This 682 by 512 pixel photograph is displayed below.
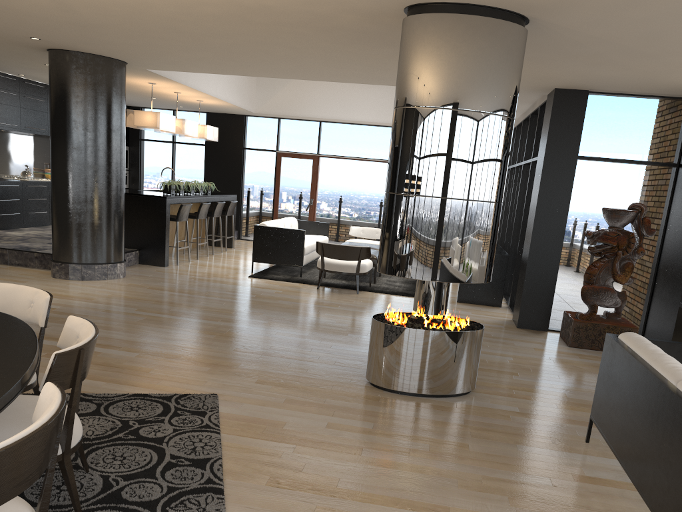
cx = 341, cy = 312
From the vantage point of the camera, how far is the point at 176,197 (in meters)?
9.14

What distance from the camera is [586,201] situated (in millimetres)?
6766

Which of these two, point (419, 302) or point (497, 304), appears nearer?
point (419, 302)

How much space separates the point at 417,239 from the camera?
4191mm

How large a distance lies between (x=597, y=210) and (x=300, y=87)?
7.33m

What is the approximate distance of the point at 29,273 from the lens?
303 inches

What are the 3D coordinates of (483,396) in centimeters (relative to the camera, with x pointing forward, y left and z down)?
(460, -111, 66)

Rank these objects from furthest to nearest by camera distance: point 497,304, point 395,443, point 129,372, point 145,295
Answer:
1. point 497,304
2. point 145,295
3. point 129,372
4. point 395,443

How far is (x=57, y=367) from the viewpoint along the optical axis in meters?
2.29

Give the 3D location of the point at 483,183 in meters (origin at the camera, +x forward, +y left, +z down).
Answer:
(4.14, -1.01, -0.91)

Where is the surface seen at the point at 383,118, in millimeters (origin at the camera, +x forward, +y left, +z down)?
(11881, -855, -3918)

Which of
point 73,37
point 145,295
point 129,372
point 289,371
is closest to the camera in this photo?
point 129,372

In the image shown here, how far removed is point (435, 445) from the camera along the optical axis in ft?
12.0

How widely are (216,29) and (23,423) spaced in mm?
4036

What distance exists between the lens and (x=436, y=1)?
3857 millimetres

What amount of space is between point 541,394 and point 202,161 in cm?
1060

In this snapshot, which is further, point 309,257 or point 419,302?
point 309,257

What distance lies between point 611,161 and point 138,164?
34.3ft

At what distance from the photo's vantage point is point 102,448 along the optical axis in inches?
126

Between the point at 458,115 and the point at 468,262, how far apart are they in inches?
39.9

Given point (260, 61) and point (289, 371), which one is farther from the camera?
point (260, 61)

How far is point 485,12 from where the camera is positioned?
3871 millimetres

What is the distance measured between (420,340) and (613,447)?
1486 millimetres
